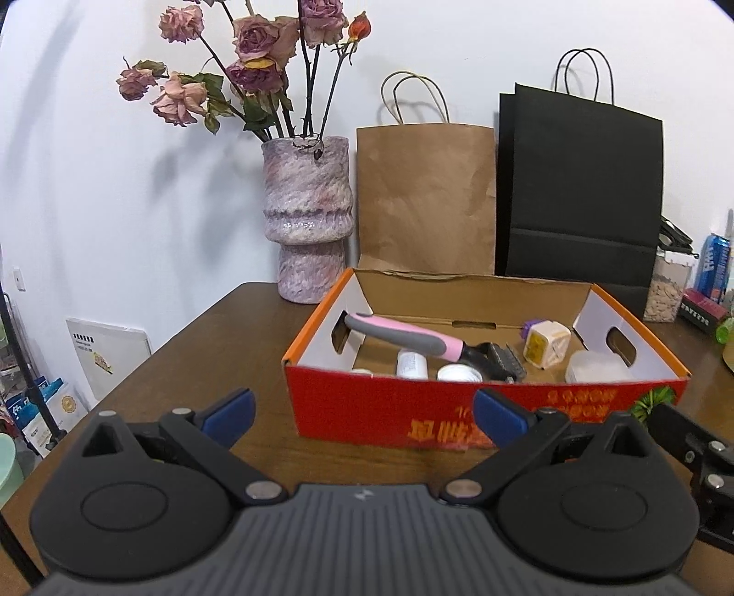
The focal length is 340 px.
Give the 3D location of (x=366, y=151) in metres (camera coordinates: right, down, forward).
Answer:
(0.003, -0.229, 0.473)

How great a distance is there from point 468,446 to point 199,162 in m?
0.629

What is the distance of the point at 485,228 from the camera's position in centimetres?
44.9

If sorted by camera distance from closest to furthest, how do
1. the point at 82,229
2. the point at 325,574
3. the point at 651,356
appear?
the point at 325,574
the point at 651,356
the point at 82,229

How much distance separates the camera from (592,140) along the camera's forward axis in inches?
13.53

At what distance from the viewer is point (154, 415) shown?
0.264 m

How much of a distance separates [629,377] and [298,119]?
0.576 metres

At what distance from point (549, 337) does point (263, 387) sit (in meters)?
0.291

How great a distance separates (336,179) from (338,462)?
0.352 metres

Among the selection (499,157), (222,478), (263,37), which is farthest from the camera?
(499,157)

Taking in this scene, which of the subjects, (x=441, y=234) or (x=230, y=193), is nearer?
(x=441, y=234)

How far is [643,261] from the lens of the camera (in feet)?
1.236

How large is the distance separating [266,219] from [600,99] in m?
0.582

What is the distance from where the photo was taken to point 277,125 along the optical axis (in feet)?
1.342

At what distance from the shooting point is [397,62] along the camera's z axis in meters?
0.437

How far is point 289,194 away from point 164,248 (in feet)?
1.286

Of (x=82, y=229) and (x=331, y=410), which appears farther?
(x=82, y=229)

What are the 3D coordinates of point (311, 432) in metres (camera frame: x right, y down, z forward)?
(-0.041, 0.096, 0.247)

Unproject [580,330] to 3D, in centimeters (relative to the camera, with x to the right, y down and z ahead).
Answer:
(28.3, 3.2, 38.7)

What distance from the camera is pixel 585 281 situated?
41.1 centimetres

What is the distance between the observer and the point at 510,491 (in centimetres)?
5.6

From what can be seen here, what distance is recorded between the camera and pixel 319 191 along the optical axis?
0.427 metres

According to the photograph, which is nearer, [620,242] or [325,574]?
[325,574]
